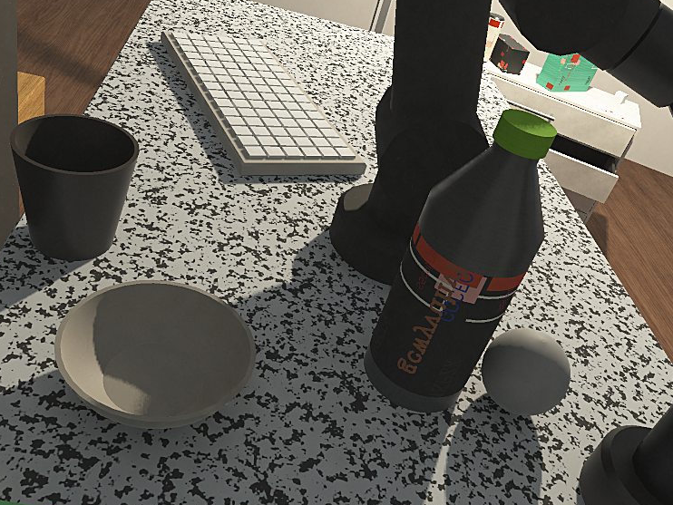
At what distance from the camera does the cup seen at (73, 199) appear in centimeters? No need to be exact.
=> 41 cm
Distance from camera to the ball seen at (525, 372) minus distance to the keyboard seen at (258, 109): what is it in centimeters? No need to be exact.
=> -27 cm
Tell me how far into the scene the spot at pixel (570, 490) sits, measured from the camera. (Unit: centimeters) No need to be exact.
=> 40 cm
